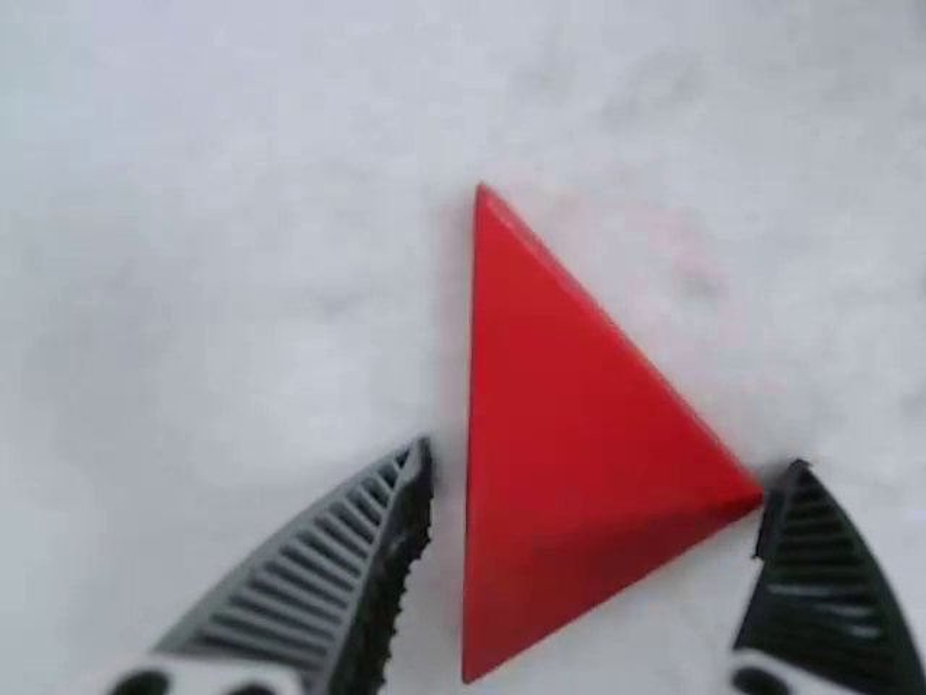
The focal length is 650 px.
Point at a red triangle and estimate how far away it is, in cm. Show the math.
Pixel: (599, 478)
Edges: (468, 434), (717, 441)
Span in pixels = sqrt((717 - 468)**2 + (441 - 434)**2) = 249 px
Physical span ~ 4.2 cm
Depth = focal length * physical span / span in pixels = 650 * 4.2 / 249 = 11.0 cm
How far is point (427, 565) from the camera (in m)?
0.128
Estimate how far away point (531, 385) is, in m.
0.108
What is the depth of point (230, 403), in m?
0.115
